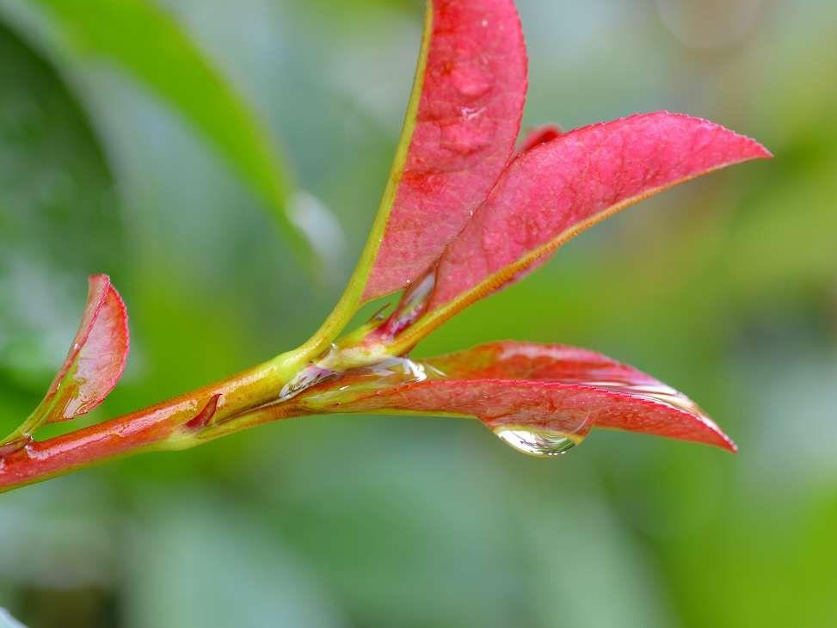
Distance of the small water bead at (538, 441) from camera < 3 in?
nope

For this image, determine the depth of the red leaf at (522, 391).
4.0 in

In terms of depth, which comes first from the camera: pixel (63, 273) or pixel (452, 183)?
pixel (452, 183)

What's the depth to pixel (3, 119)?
5.6 in

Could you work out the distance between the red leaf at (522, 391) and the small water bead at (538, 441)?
0.4 in

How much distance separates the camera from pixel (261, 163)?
5.7 in

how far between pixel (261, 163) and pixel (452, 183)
1.7 in

